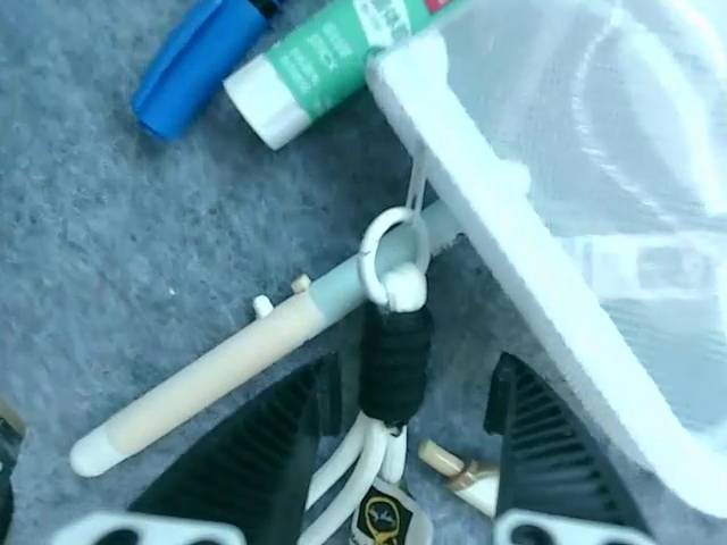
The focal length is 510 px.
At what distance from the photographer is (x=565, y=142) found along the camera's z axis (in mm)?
136

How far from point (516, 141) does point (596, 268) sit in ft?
0.13

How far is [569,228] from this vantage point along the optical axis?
137mm

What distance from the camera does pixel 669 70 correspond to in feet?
0.44

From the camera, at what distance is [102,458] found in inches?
5.36

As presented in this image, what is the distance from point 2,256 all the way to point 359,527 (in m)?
0.12

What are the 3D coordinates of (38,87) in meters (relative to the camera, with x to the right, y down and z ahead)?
(-0.091, -0.050, 0.138)

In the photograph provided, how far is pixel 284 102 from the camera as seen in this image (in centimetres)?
12.3

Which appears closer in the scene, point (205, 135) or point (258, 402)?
point (258, 402)

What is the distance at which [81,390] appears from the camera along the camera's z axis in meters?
0.15

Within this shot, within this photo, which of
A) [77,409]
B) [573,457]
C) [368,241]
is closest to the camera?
[573,457]

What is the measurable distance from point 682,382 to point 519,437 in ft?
0.23

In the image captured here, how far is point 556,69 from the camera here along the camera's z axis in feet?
0.44

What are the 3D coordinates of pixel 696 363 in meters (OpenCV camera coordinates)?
(0.087, 0.025, 0.139)

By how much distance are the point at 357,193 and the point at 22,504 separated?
0.440 feet

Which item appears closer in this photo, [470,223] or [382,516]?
[470,223]

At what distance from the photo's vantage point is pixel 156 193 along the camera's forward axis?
5.53 inches

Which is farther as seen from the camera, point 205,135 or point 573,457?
point 205,135

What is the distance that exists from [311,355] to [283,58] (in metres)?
0.08

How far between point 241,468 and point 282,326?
50 millimetres

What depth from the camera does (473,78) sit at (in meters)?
0.13

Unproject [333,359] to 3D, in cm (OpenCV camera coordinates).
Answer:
(-1.1, 2.1, 12.7)

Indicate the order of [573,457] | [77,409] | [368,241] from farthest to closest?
[77,409] > [368,241] > [573,457]
